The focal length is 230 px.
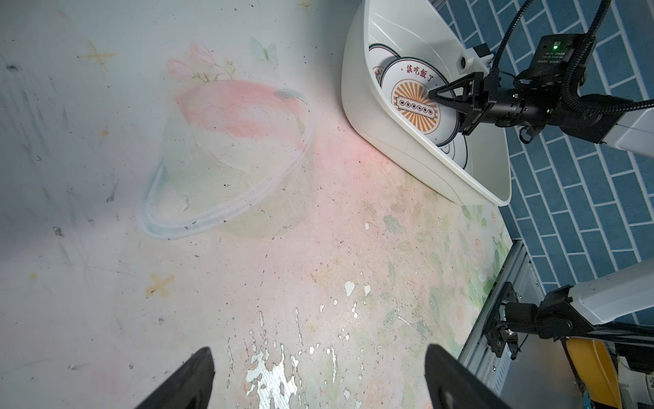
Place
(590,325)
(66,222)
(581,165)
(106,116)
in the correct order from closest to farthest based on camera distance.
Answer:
(66,222) < (106,116) < (590,325) < (581,165)

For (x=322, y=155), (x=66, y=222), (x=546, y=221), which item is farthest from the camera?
(x=546, y=221)

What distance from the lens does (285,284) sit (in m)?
0.282

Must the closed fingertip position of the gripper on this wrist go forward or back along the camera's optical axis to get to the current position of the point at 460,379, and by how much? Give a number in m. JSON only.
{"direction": "back", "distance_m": 0.022}

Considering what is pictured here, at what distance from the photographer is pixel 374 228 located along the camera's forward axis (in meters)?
0.382

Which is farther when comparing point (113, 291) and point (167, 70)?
point (167, 70)

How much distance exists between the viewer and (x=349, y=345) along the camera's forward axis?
0.316 m

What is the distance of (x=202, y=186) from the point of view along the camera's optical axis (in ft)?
0.821

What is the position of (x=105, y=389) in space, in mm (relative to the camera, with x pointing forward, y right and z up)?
(185, -174, -129)

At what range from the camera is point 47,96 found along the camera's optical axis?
19.7 cm

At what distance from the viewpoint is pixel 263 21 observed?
33.5cm

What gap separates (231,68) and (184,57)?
0.052 metres

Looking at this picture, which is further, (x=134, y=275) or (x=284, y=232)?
(x=284, y=232)

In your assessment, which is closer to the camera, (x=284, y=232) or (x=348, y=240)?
(x=284, y=232)

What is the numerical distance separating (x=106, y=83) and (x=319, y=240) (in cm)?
27.4

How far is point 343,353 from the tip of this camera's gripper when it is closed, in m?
0.247

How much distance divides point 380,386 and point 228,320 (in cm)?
24.2

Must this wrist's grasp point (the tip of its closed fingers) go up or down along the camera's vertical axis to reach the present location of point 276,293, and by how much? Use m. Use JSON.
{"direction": "down", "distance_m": 0.034}

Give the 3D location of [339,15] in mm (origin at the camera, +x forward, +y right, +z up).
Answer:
(433, 37, 358)

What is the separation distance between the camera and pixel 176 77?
256 millimetres

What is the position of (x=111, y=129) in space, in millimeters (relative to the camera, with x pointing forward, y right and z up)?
(217, -196, 79)

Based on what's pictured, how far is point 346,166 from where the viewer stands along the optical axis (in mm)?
371

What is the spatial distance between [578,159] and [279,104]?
2.528 feet

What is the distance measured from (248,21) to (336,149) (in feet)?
0.670

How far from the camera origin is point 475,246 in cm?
56.3

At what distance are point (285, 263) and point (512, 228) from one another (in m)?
0.817

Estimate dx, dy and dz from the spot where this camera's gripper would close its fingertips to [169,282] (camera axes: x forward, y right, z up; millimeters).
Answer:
(125, -144, -7)
